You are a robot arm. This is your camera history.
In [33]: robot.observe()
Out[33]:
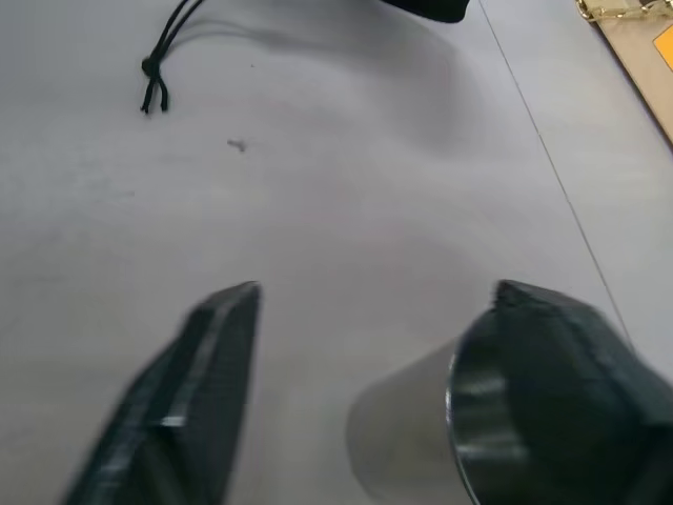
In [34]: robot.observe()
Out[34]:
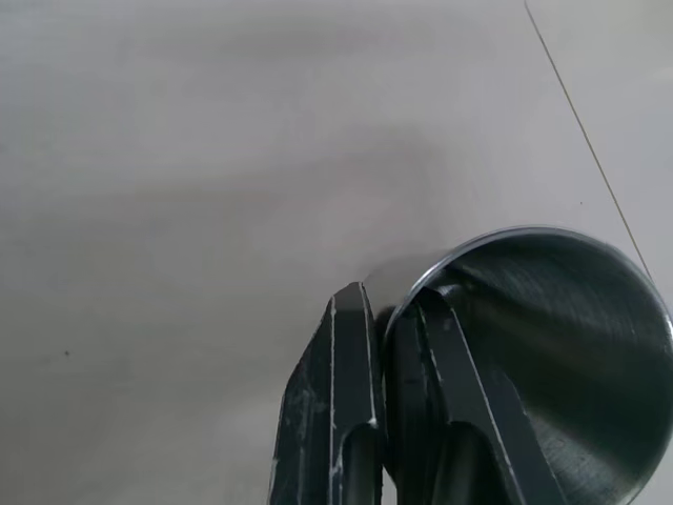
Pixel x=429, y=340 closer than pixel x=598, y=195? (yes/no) yes
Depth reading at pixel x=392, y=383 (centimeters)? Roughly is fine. 7 cm
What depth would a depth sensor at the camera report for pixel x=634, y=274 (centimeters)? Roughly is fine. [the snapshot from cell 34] 7 cm
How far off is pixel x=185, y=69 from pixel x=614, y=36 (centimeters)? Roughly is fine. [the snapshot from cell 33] 42 cm
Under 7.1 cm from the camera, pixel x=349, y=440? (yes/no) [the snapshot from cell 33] no
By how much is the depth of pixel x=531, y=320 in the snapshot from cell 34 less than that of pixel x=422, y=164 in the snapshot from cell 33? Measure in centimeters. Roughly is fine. 14 cm
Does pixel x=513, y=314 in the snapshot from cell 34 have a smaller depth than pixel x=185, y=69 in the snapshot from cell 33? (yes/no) yes
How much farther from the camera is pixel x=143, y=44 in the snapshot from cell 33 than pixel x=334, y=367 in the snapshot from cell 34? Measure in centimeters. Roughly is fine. 13 cm
